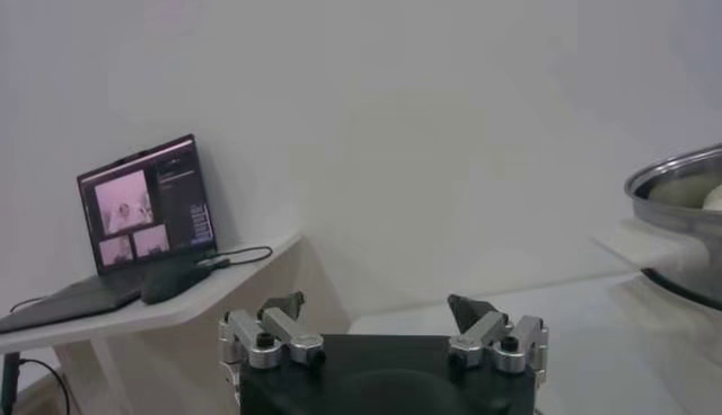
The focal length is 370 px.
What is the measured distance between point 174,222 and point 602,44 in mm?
877

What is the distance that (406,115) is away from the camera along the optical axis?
2.227ft

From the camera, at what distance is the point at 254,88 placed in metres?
0.750

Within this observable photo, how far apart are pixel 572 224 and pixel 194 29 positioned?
82.4cm

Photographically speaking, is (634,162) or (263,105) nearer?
(634,162)

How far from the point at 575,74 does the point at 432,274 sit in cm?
42.0

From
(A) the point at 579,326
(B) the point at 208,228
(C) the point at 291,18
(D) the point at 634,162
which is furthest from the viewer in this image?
(B) the point at 208,228

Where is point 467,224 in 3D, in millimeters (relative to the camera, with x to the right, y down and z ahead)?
(193, 29, 682)

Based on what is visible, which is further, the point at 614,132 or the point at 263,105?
the point at 263,105

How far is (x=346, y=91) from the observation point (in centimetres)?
70.1

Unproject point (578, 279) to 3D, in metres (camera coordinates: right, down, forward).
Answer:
(0.375, 0.121, 0.642)

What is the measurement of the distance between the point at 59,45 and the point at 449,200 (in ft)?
3.146

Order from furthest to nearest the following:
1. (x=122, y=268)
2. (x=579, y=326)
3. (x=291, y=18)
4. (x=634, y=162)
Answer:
1. (x=122, y=268)
2. (x=291, y=18)
3. (x=634, y=162)
4. (x=579, y=326)

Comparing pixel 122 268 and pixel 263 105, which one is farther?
pixel 122 268

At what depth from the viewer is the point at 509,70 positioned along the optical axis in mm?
620

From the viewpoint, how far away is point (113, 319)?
511mm

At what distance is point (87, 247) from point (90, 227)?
0.090 m

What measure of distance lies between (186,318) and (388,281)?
390 millimetres

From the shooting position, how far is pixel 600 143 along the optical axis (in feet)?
1.977

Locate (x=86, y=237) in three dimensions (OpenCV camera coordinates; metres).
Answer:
(-0.711, 0.072, 0.945)

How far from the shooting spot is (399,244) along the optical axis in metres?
0.723

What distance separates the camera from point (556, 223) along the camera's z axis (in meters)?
0.641

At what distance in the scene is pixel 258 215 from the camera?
2.613 feet
